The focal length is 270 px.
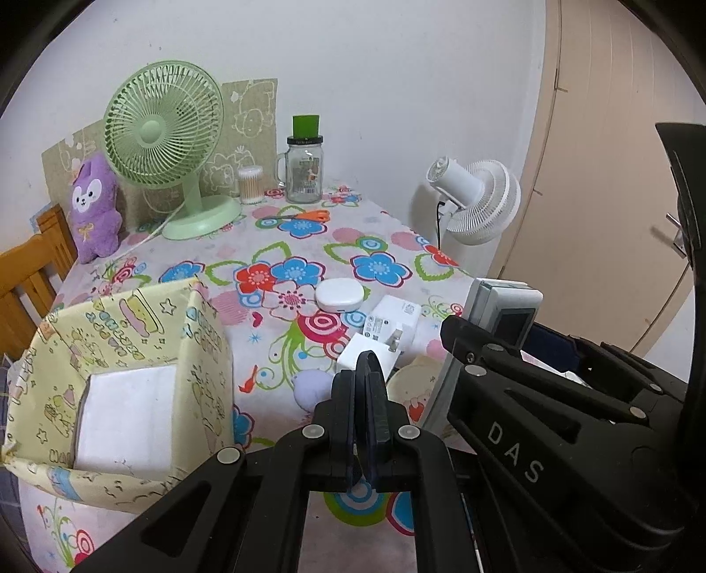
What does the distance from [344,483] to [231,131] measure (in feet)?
2.137

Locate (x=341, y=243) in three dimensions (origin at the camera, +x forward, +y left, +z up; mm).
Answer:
(413, 22, 100)

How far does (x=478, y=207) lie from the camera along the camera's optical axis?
67.7 centimetres

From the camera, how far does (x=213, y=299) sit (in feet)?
0.989

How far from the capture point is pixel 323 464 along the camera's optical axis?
6.9cm

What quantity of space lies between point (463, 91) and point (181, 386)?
998 millimetres

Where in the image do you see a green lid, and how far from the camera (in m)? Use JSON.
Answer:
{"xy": [306, 126], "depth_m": 0.424}

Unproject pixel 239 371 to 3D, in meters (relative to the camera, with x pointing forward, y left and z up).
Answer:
(0.235, 0.110, -0.060)

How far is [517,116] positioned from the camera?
0.755 m

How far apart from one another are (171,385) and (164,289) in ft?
0.312

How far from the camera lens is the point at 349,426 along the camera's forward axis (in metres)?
0.082

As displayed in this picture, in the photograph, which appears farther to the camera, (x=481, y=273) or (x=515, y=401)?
(x=481, y=273)

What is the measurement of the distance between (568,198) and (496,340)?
115.4cm

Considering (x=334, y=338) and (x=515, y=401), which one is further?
(x=334, y=338)

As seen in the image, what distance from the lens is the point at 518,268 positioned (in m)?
1.148

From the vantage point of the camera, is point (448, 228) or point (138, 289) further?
point (448, 228)

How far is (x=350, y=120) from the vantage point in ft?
1.877

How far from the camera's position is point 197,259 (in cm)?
36.4
